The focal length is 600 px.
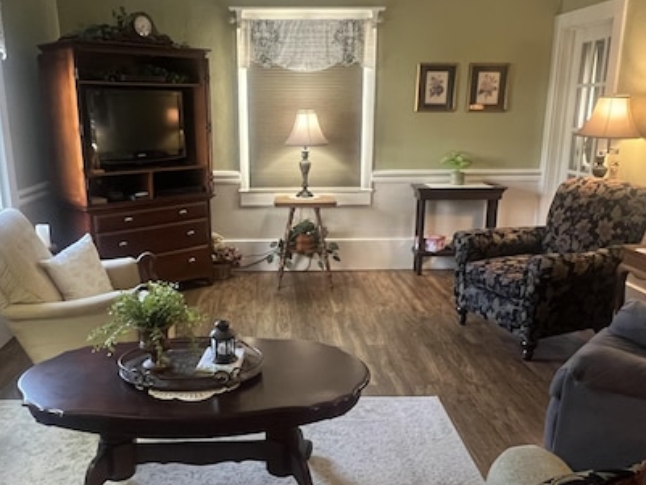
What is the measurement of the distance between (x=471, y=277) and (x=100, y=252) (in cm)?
254

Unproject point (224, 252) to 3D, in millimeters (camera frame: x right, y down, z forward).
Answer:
(-847, 86, 5136)

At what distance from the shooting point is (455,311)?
437cm

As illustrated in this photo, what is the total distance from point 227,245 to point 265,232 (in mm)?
352

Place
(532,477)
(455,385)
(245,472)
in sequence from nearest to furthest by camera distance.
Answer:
(532,477), (245,472), (455,385)

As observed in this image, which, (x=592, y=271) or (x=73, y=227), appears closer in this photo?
(x=592, y=271)

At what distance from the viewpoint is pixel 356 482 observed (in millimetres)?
2270

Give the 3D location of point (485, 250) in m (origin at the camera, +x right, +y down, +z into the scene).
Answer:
(1.05, 0.06, 3.97)

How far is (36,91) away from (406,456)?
3.64 m

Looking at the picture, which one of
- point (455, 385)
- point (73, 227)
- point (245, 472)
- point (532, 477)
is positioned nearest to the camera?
point (532, 477)

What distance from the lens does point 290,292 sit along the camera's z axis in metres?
4.79

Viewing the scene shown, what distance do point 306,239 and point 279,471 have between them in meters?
3.17

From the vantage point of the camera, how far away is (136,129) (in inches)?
176

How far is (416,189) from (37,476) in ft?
12.3

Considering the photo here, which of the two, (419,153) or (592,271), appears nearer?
(592,271)

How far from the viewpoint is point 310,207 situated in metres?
4.91

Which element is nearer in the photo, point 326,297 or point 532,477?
point 532,477

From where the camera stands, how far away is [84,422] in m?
1.80

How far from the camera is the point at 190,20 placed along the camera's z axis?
495cm

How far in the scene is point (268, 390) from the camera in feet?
6.45

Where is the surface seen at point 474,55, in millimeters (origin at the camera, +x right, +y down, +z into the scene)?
(1259, -1557, 5233)

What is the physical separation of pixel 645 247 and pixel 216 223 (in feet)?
11.1

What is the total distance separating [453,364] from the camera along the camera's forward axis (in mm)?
3433
